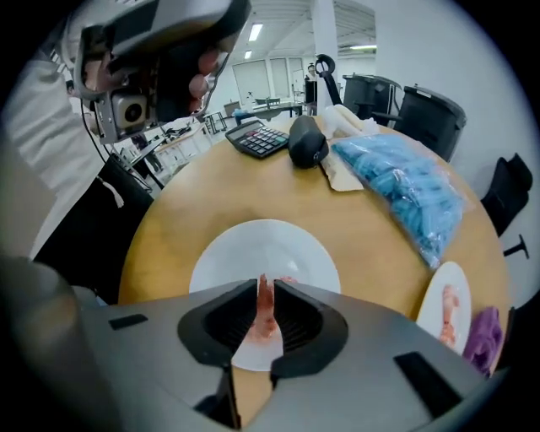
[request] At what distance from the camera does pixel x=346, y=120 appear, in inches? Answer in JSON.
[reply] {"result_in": 9.1}
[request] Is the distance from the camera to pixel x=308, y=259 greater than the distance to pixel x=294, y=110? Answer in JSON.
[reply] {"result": false}
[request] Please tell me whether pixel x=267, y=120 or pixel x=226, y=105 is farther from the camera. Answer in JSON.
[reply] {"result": "pixel x=226, y=105"}
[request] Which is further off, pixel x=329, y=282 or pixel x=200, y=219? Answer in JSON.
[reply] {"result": "pixel x=200, y=219"}
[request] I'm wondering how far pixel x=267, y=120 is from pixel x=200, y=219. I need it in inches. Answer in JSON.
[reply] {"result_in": 80.7}
